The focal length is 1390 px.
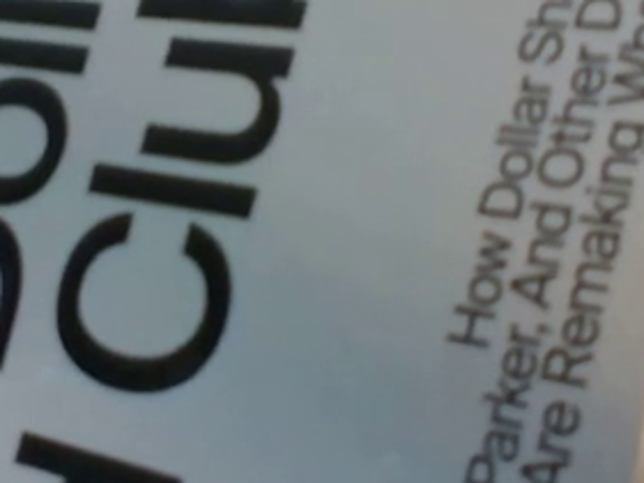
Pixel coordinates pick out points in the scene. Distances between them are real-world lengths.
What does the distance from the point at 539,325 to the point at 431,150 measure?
0.064ft

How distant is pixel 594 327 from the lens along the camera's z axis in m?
0.123

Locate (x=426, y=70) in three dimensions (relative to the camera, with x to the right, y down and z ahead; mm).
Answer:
(10, -16, 134)

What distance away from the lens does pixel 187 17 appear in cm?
14.5

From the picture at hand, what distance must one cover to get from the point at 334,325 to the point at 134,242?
0.024m

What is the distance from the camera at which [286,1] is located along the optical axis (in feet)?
0.463

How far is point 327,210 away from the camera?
134 mm

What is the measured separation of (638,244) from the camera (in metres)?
0.123

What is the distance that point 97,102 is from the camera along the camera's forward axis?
14.7 cm

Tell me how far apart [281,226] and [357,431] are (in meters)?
0.021

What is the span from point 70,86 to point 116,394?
0.035 meters

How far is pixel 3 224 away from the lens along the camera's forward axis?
14.8 cm

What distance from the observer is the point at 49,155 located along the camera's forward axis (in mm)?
148

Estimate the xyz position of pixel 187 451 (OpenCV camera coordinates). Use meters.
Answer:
(-0.013, 0.020, 0.134)

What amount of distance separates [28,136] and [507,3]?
0.053m

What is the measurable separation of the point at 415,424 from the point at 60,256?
0.043 m

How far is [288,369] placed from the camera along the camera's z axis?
132mm

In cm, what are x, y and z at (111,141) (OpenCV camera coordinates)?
(-2.2, -1.1, 14.5)
